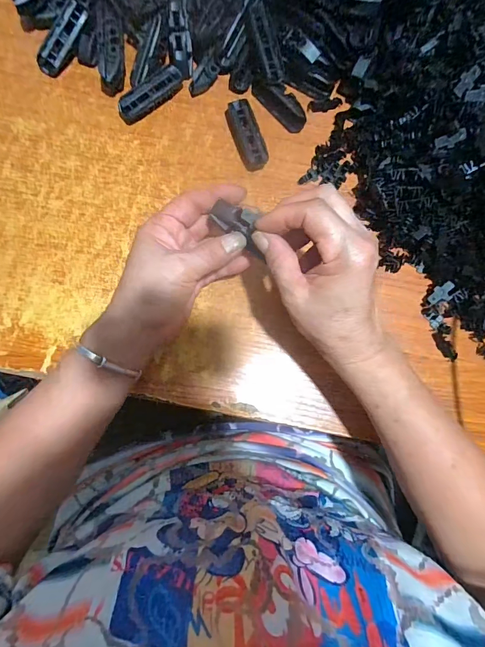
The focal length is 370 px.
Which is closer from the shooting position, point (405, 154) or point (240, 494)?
point (240, 494)

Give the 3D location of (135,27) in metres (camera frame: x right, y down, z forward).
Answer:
(-0.107, -0.297, 0.369)

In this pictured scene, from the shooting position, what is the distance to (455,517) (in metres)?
0.26

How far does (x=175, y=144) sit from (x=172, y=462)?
0.33 m

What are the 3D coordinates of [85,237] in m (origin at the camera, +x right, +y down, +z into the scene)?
(-0.157, -0.086, 0.368)

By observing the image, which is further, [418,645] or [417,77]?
[417,77]

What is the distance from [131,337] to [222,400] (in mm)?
120

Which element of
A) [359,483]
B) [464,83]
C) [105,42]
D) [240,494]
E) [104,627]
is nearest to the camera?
[104,627]

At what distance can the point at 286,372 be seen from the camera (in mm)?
359

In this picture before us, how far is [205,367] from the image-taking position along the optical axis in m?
0.36

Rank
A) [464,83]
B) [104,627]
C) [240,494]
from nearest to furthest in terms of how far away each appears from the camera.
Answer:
1. [104,627]
2. [240,494]
3. [464,83]

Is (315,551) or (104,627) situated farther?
(315,551)

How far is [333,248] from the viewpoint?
24.0 cm

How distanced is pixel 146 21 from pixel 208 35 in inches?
2.54

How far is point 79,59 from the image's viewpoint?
0.38 metres

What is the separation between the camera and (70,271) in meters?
0.36

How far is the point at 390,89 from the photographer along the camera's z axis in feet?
1.16

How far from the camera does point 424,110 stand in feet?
1.10

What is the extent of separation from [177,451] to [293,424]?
0.13 m

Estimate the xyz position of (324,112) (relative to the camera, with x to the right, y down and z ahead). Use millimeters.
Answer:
(88, -226, 394)

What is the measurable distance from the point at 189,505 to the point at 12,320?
0.791 ft

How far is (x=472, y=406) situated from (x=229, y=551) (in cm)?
27.7

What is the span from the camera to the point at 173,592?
204 millimetres
